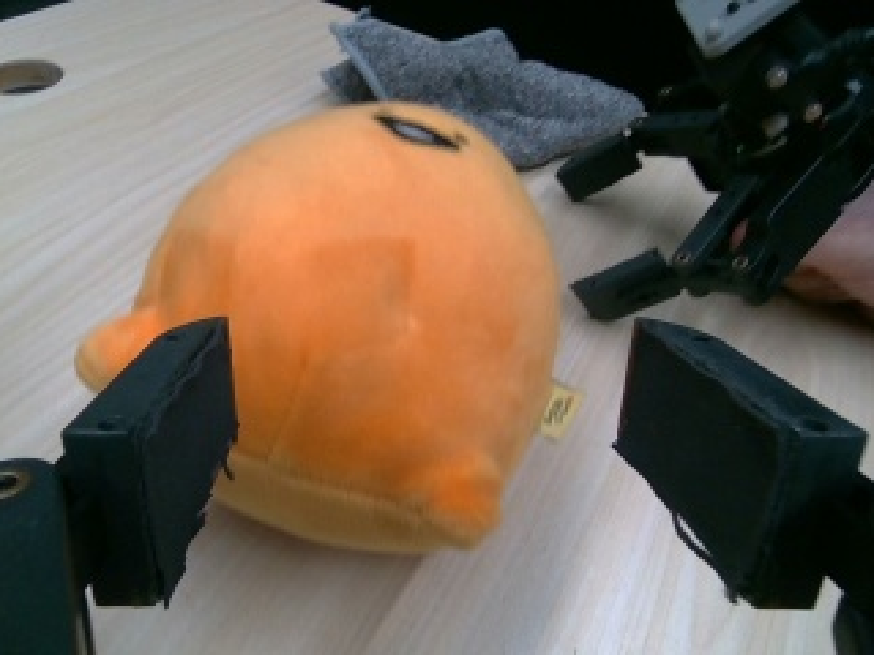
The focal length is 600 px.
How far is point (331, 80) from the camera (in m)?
0.39
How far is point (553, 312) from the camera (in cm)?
17.7
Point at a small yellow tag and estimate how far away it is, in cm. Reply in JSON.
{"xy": [558, 421], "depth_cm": 23.3}
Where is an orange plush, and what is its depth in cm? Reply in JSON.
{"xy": [356, 238], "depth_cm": 14.6}
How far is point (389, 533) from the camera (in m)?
0.15
